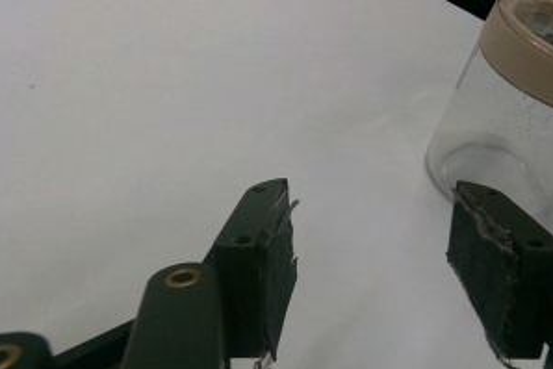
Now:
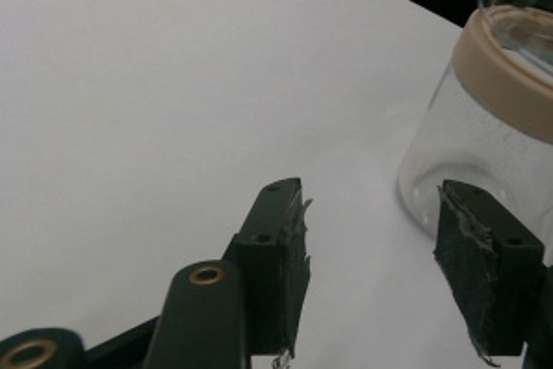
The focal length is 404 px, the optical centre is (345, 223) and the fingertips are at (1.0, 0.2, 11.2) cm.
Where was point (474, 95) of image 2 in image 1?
[500, 71]
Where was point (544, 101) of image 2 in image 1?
out of view
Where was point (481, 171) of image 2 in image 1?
[504, 149]
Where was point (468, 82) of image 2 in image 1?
[494, 59]
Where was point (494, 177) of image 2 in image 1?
[516, 153]
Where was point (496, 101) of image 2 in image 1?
[521, 74]
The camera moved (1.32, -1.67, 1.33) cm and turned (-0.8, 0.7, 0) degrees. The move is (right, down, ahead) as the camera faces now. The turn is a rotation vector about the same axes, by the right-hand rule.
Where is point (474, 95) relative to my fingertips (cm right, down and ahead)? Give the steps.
Same point in image 1: (500, 71)
Lens distortion: small
With the camera's turn undone = (500, 71) rotated by (0.8, -0.7, 0) degrees = (495, 65)
Disparity in y = 65 − 95 = -30 px
Pixels from centre = 65 − 223 = -158 px
Depth = (focal length × move down − pixels from centre × move ahead) ÷ disparity = (404 × (-1.67) − (-158) × 1.33) ÷ (-30) = (-674.68 − (-210.14)) ÷ (-30) = -464.54 ÷ (-30) = 15.5 cm
Right of the camera = (x − centre x) × depth ÷ focal length = (474 − 345) × 15.5 ÷ 404 = 4.9 cm
Down from the camera = (y − centre y) × depth ÷ focal length = (95 − 223) × 15.5 ÷ 404 = -4.9 cm
Offset = (right, down, depth) − fingertips = (4.9, -4.9, 15.5) − (1.0, 0.2, 11.2) = (3.9, -5.1, 4.3) cm
Is that point where the fingertips would close? no
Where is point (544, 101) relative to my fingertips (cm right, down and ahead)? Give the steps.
Same point in image 1: out of view, so can't triangulate
Depth by eye ≈ 13.9 cm
Right of the camera = (x − centre x) × depth ÷ focal length = (544 − 345) × 13.9 ÷ 404 = 6.8 cm
Down from the camera = (y − centre y) × depth ÷ focal length = (101 − 223) × 13.9 ÷ 404 = -4.2 cm
Offset = (right, down, depth) − fingertips = (6.8, -4.2, 13.9) − (1.0, 0.2, 11.2) = (5.8, -4.4, 2.7) cm
Is that point where the fingertips would close? no
